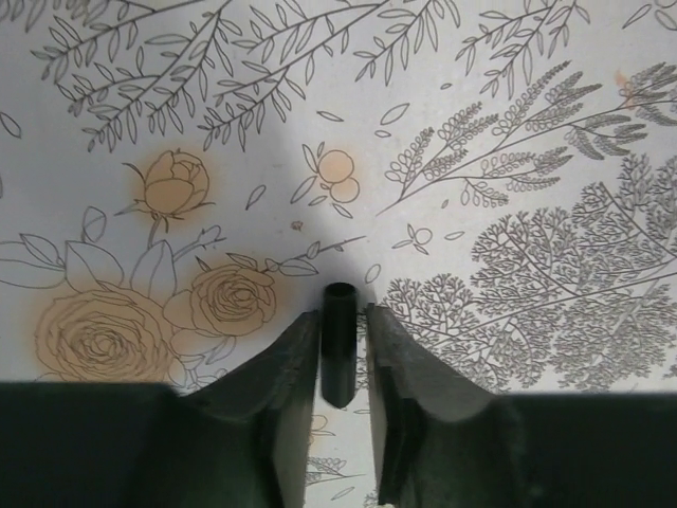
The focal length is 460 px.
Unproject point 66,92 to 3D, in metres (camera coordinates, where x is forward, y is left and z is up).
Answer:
(0.112, 0.066, 0.039)

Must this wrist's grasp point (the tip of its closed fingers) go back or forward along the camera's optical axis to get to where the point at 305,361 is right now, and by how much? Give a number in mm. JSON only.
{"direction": "back", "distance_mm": 49}

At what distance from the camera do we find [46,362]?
141 mm

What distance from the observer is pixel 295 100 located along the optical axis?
0.399 feet

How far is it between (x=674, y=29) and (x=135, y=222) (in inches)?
6.53

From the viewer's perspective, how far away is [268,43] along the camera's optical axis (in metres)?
0.115

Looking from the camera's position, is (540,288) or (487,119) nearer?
(487,119)

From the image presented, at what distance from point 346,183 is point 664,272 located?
0.132m

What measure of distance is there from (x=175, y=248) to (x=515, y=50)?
0.367 feet

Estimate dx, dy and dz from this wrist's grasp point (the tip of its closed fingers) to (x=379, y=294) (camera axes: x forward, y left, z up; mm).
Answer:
(3, -12, 7)

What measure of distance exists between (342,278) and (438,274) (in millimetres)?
33

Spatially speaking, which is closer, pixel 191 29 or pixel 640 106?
pixel 191 29

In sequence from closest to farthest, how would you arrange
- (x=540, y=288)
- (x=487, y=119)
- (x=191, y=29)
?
(x=191, y=29) → (x=487, y=119) → (x=540, y=288)

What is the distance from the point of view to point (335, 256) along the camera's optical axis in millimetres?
143

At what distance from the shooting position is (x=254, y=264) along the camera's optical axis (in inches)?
5.49

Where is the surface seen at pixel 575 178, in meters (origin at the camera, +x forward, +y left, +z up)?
(0.146, -0.078, 0.025)

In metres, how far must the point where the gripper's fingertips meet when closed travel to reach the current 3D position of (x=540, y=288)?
0.073

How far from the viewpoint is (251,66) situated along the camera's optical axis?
0.382 feet

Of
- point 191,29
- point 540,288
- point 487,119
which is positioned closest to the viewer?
point 191,29

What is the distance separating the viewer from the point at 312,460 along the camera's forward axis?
180 mm

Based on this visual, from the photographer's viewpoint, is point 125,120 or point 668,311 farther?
point 668,311

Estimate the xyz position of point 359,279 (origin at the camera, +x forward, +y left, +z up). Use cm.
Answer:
(14.8, -0.7, -0.8)

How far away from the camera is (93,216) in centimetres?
12.5

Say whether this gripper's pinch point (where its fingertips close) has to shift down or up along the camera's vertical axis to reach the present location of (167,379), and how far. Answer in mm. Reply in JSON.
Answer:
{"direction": "down", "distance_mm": 21}

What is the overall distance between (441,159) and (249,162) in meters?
0.056

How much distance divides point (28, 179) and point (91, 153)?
0.018 meters

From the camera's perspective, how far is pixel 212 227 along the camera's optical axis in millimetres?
132
